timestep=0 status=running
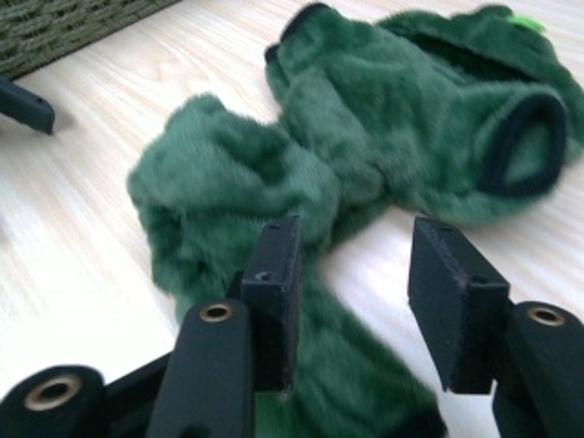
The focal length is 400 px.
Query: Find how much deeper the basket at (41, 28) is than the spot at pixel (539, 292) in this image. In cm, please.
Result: That's about 14 cm.
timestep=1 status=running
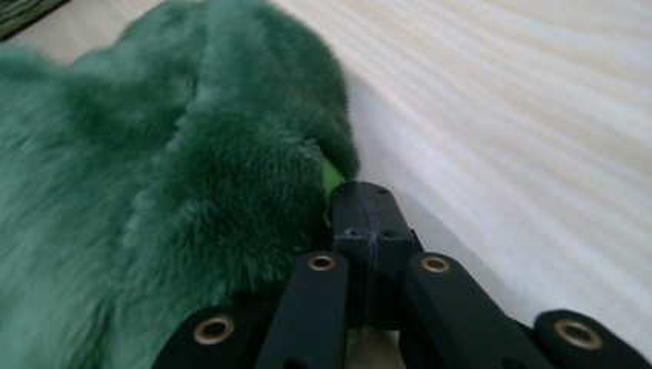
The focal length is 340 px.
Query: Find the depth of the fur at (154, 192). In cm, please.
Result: Its depth is about 8 cm.
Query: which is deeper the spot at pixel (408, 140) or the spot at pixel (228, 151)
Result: The spot at pixel (408, 140) is deeper.
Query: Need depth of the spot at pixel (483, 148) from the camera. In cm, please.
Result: The spot at pixel (483, 148) sits about 12 cm away.
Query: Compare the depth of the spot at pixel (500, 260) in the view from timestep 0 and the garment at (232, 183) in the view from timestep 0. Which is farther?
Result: The spot at pixel (500, 260) in the view from timestep 0 is more distant.
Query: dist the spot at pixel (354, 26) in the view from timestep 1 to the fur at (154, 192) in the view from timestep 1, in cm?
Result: 13 cm or so.
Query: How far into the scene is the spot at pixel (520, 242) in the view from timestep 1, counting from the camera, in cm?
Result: The depth is 11 cm.
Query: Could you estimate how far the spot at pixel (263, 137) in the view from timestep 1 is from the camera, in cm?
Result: Depth: 8 cm.
